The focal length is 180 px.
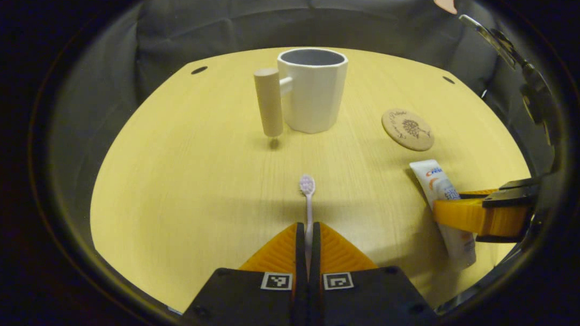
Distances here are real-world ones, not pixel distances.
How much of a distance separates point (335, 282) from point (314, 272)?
19 millimetres

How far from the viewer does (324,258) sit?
0.091 meters

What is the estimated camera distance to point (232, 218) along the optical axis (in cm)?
17.2

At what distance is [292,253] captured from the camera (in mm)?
96

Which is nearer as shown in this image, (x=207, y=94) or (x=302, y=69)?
(x=302, y=69)

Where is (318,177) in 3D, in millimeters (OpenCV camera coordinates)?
(33, 19, 195)

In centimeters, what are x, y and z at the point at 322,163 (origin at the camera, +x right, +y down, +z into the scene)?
(4.0, 0.1, 20.6)

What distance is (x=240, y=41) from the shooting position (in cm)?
52.7

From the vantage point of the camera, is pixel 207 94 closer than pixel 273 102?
No

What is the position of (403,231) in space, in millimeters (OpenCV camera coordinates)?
(123, 89, 145)

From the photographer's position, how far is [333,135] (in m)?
0.232

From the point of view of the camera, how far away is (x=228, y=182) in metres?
0.199

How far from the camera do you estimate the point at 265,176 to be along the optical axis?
201 millimetres

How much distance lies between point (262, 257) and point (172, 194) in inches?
6.87

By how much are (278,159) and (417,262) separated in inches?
8.84

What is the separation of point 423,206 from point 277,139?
218 millimetres

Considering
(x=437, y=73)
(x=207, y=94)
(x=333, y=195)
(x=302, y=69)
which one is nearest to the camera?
(x=302, y=69)

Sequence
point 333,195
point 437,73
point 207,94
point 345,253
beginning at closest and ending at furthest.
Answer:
point 345,253 → point 333,195 → point 207,94 → point 437,73

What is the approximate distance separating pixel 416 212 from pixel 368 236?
7.1 centimetres

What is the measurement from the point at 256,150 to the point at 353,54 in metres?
0.542

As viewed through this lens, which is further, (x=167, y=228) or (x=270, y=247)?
(x=167, y=228)

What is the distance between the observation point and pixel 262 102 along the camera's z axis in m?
0.150

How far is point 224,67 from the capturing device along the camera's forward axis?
43.1 centimetres
